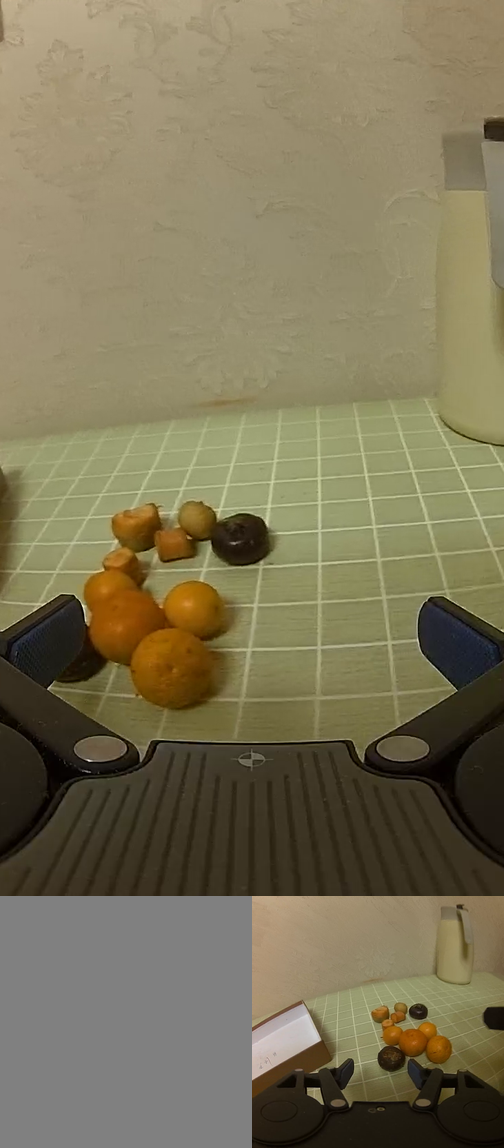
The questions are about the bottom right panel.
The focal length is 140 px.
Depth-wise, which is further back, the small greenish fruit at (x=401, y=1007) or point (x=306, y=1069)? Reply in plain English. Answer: Depth comparison of the small greenish fruit at (x=401, y=1007) and point (x=306, y=1069): the farther is the small greenish fruit at (x=401, y=1007).
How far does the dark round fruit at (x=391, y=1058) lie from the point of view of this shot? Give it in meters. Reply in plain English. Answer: Relative to the camera, the dark round fruit at (x=391, y=1058) sits at a depth of 0.194 meters.
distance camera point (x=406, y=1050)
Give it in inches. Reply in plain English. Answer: From the lens, point (x=406, y=1050) is about 8.2 inches away.
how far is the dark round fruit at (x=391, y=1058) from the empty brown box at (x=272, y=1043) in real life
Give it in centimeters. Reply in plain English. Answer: The Euclidean distance from the empty brown box at (x=272, y=1043) to the dark round fruit at (x=391, y=1058) measures 29.4 centimeters.
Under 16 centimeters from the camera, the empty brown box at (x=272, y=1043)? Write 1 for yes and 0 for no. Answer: 0
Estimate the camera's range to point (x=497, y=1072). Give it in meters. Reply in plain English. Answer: The range from the camera to point (x=497, y=1072) is 0.155 meters.
